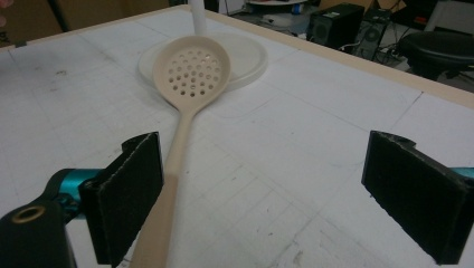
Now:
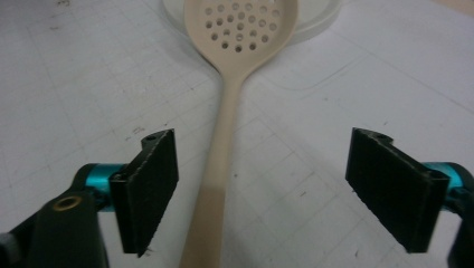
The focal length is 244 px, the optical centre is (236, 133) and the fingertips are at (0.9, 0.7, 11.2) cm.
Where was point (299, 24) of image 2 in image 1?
[234, 76]
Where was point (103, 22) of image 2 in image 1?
[92, 84]
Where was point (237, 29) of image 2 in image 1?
[191, 82]
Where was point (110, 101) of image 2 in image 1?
[97, 134]
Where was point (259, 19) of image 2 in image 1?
[206, 74]
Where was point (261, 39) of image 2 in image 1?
[208, 87]
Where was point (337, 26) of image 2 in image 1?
[264, 77]
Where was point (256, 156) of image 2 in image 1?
[202, 159]
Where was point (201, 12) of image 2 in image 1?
[165, 72]
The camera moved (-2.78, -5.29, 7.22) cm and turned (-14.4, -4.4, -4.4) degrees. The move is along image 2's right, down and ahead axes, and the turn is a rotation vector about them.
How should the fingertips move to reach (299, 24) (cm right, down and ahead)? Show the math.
In image 1: (234, 76)
Lens distortion: small
With the camera's turn undone = (234, 76) rotated by (14.4, 4.4, 4.4) degrees = (261, 6)
Disparity in x = 261 - 299 = -38 px
Pixels from centre = 261 - 236 = 25 px
Depth = (focal length * move right - pixels from centre * move ahead) / disparity = (244 * (-2.78) - 25 * 7.22) / (-38) = (-678.32 - 180.5) / (-38) = -858.82 / (-38) = 22.6 cm
Right of the camera ~ 5.8 cm
Down from the camera ~ -10.3 cm
Offset = (right, down, depth) - fingertips = (5.8, -10.3, 22.6) - (0.9, 0.7, 11.2) = (4.9, -11.0, 11.4) cm
Between the fingers? no
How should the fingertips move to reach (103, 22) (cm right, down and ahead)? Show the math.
In image 1: (92, 84)
Lens distortion: small
With the camera's turn undone = (92, 84) rotated by (14.4, 4.4, 4.4) degrees = (111, 8)
Disparity in y = 8 - 22 = -14 px
Pixels from centre = 8 - 133 = -125 px
Depth = (focal length * move down - pixels from centre * move ahead) / disparity = (244 * (-5.29) - (-125) * 7.22) / (-14) = (-1290.76 - (-902.5)) / (-14) = -388.26 / (-14) = 27.7 cm
Right of the camera ~ -15.3 cm
Down from the camera ~ -12.7 cm
Offset = (right, down, depth) - fingertips = (-15.3, -12.7, 27.7) - (0.9, 0.7, 11.2) = (-16.2, -13.4, 16.5) cm
Between the fingers? no
